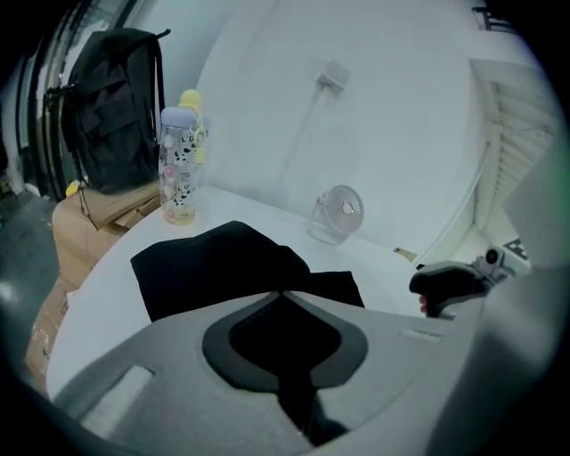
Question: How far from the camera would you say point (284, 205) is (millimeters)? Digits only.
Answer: 540

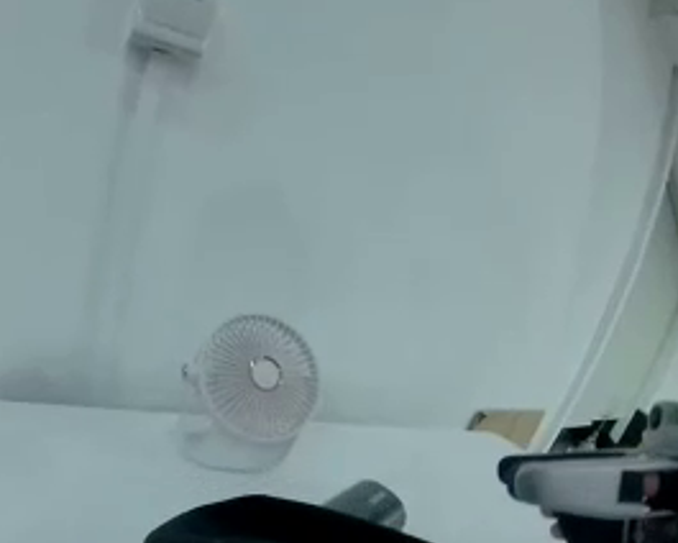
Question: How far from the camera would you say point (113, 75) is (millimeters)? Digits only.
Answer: 416

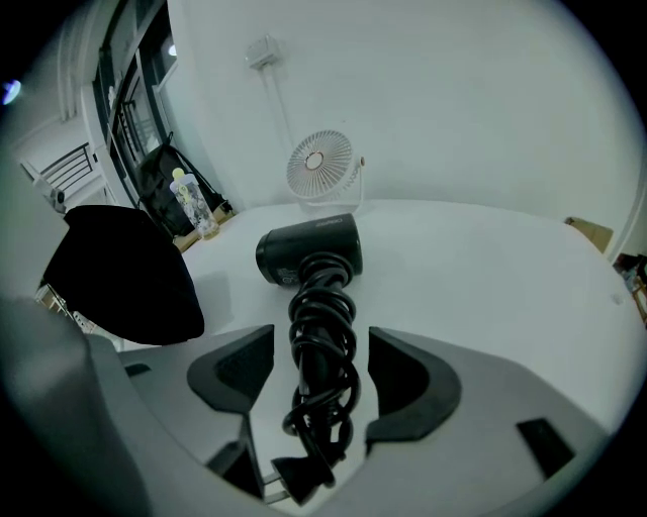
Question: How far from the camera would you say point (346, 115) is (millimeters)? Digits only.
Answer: 320

